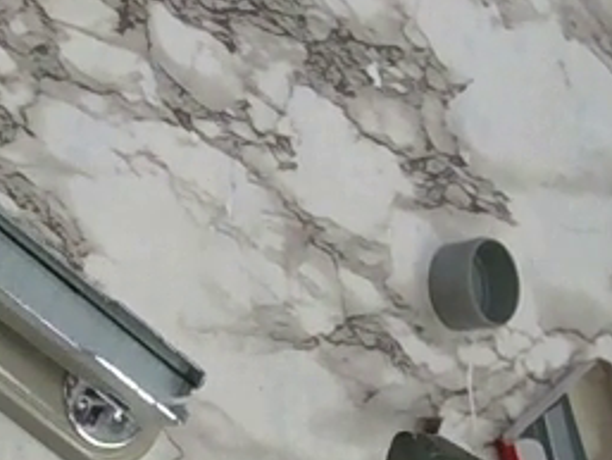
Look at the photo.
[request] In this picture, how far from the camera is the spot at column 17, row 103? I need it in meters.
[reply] 0.265 m
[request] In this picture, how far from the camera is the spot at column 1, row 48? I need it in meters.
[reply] 0.265 m
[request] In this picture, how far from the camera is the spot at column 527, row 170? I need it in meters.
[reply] 0.439 m
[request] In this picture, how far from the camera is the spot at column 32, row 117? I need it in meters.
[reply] 0.268 m
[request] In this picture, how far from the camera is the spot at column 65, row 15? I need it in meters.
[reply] 0.282 m
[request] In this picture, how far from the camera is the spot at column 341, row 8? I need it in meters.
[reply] 0.369 m
